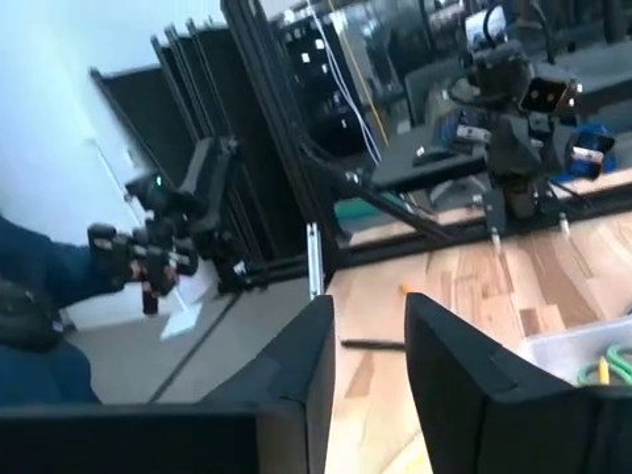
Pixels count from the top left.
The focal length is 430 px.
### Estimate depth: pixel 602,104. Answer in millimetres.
911 millimetres

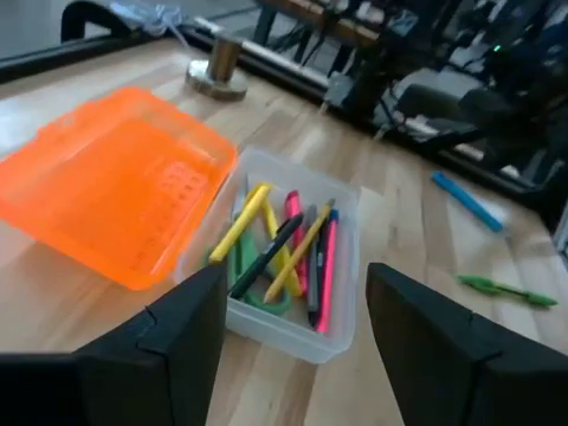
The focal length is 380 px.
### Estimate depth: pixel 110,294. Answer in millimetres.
260 millimetres

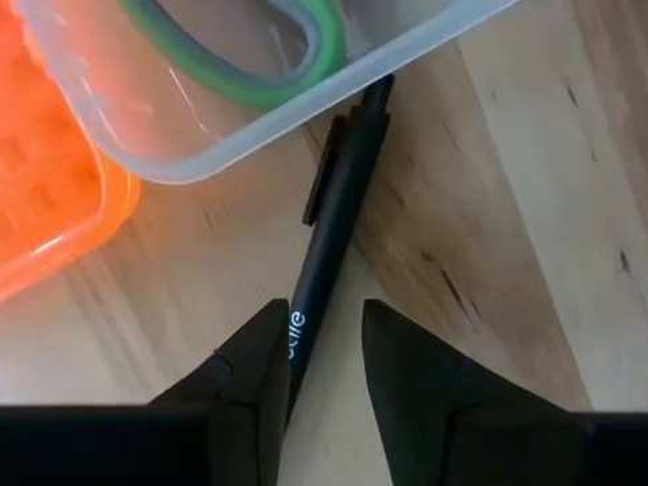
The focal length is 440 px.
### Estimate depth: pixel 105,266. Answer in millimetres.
132 millimetres

